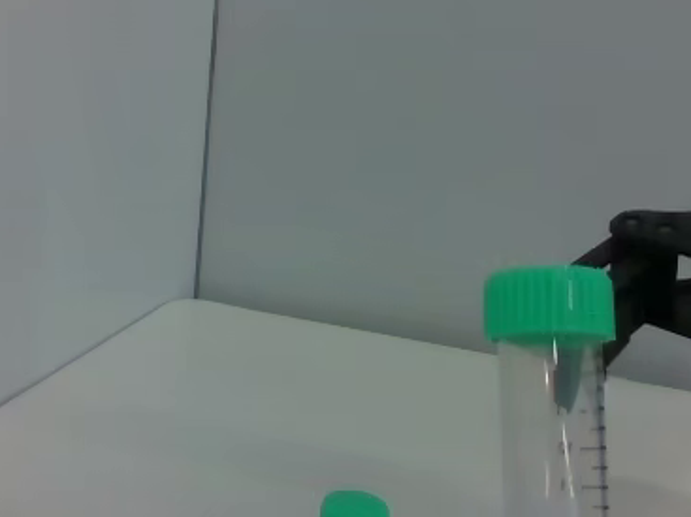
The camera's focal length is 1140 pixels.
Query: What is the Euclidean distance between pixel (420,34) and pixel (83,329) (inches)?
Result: 12.5 inches
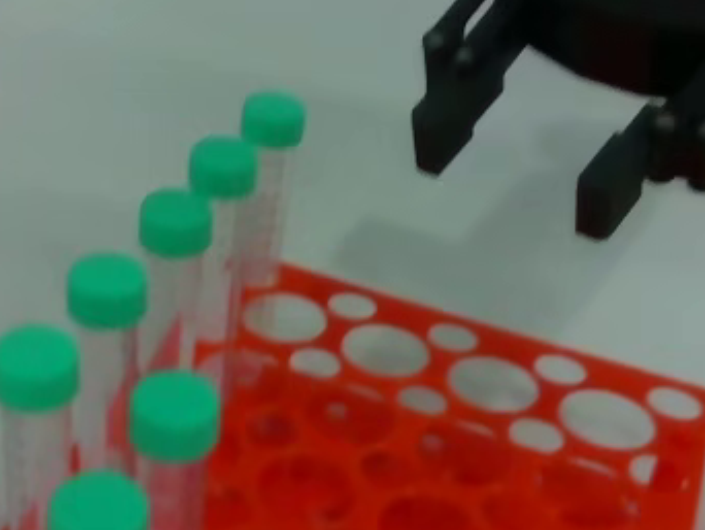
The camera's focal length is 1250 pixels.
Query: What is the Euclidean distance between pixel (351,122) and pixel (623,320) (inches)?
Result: 7.6 inches
